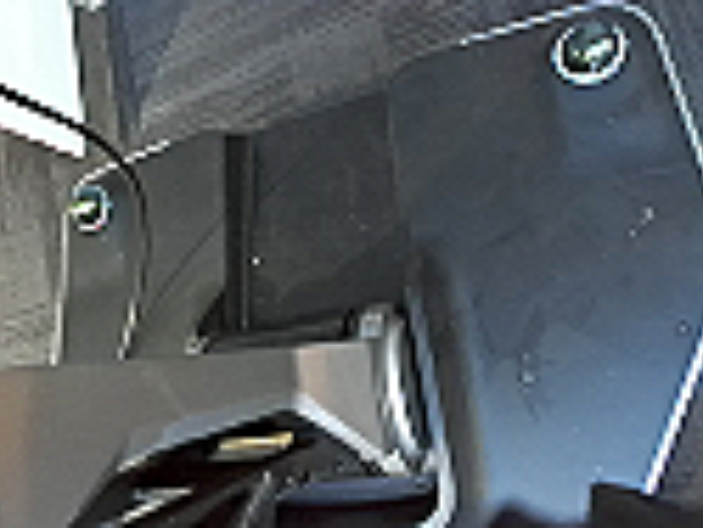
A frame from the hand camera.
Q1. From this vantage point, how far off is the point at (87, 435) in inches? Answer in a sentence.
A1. The point at (87, 435) lies at roughly 5.8 inches from the camera.

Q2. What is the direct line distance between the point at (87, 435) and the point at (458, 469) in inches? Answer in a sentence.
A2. The vector from the point at (87, 435) to the point at (458, 469) has a length of 11.5 inches.

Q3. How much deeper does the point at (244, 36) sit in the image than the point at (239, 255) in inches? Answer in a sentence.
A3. Depth-wise, the point at (244, 36) exceeds the point at (239, 255) by 13.6 inches.

